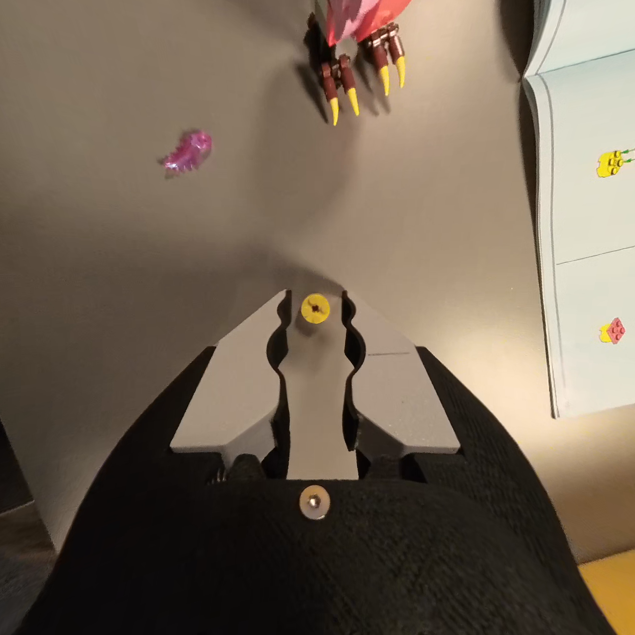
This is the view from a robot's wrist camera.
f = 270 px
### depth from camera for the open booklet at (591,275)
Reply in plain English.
Roughly 15.2 cm.

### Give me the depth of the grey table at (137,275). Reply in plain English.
The depth is 15.2 cm.

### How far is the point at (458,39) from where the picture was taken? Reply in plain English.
13.3 cm.

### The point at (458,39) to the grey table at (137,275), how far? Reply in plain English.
That's roughly 20.9 cm.

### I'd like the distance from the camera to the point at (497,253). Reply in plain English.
Estimated at 15.1 cm.

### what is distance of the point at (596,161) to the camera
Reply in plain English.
I'd say 13.9 cm.

